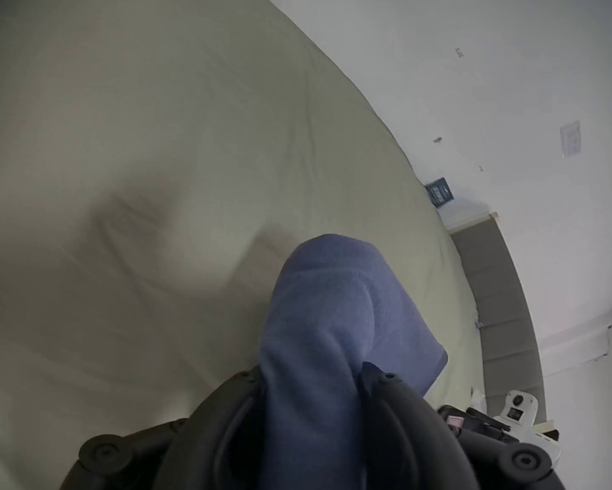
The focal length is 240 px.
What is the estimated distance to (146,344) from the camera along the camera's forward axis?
98 millimetres

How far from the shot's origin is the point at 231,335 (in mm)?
136

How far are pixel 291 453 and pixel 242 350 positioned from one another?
0.08 meters

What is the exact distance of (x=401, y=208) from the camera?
1.774 feet

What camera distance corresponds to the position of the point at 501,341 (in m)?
0.78

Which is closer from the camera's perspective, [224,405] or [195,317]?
[224,405]

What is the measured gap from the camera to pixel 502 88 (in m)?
0.69

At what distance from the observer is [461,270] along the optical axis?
1043 mm

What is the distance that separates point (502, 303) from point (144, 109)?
132.2 cm

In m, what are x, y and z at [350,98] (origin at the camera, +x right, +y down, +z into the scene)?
(0.118, -0.415, 0.601)

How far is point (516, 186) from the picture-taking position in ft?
3.40

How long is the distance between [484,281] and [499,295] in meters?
0.12

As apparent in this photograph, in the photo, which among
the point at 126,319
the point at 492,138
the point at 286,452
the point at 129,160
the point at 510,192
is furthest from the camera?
the point at 510,192

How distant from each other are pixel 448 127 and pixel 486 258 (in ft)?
2.31

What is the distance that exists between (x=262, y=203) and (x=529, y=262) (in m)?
2.32

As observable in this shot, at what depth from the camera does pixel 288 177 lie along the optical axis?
9.34 inches

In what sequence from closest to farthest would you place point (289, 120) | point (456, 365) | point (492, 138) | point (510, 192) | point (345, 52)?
1. point (289, 120)
2. point (456, 365)
3. point (345, 52)
4. point (492, 138)
5. point (510, 192)

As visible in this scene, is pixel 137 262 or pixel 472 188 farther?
pixel 472 188

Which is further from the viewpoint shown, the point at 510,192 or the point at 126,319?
the point at 510,192

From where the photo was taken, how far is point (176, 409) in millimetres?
94

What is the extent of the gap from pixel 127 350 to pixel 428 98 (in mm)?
1194

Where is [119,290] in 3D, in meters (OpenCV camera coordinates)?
(-0.094, 0.021, 0.098)

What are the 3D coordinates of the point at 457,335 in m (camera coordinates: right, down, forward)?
(0.470, 0.274, 0.617)
